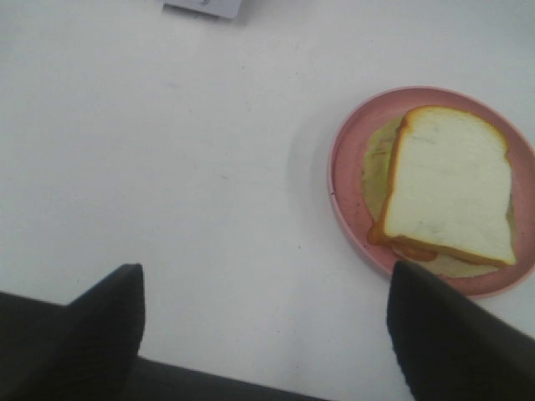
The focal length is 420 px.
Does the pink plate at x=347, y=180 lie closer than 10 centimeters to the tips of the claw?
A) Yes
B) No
B) No
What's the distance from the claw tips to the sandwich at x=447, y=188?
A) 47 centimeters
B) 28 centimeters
B) 28 centimeters
